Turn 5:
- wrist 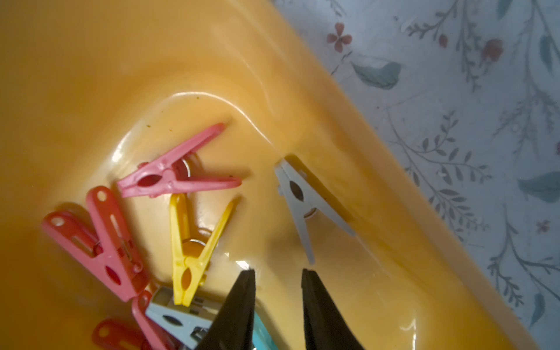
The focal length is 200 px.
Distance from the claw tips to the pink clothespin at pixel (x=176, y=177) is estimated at 6.8 cm.
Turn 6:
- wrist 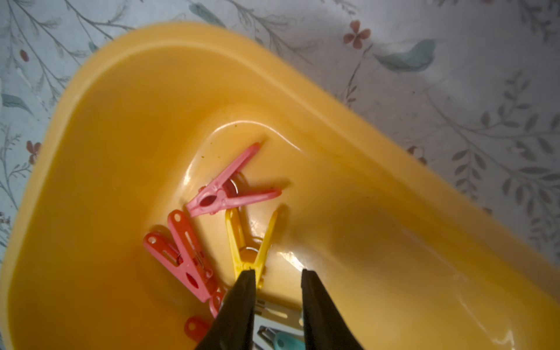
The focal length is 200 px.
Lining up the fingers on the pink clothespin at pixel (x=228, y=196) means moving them 2.9 cm to the left and 2.6 cm up.
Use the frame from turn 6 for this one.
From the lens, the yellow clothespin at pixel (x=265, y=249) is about 11.3 cm away.
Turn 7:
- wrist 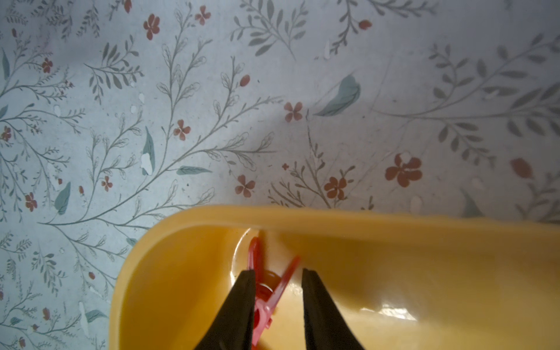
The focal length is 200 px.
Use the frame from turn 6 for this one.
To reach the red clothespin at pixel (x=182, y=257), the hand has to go left.
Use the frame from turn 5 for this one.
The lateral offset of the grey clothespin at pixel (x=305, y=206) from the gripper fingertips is 1.4 cm to the right.
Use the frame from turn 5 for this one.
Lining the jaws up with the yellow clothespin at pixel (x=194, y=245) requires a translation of 4.5 cm to the left and 0.9 cm up.
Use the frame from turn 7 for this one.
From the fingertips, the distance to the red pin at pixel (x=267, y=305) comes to 3.2 cm.
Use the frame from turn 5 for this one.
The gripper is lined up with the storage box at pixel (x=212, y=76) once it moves 3.3 cm to the left and 8.4 cm up.
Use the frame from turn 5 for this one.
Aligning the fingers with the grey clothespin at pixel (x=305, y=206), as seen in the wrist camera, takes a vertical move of 2.8 cm up.
